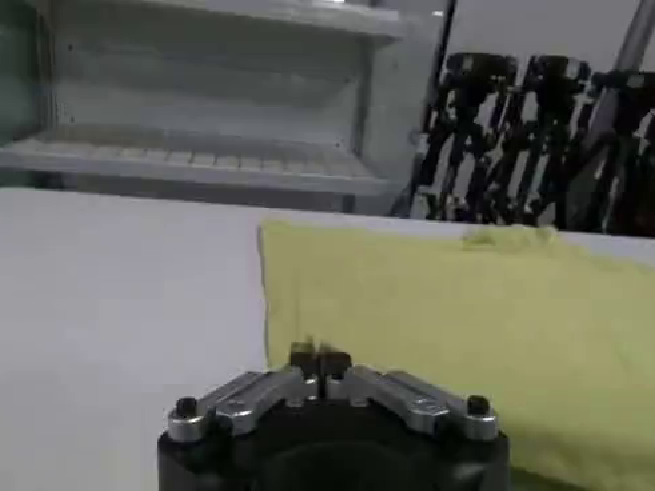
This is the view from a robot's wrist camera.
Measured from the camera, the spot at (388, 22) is 95.5cm away.
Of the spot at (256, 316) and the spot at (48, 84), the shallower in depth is the spot at (256, 316).
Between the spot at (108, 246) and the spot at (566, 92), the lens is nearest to the spot at (108, 246).
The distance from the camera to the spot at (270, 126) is 134.0cm.
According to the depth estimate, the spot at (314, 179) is 104.7cm from the camera.
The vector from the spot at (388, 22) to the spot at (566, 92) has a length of 61.2cm.
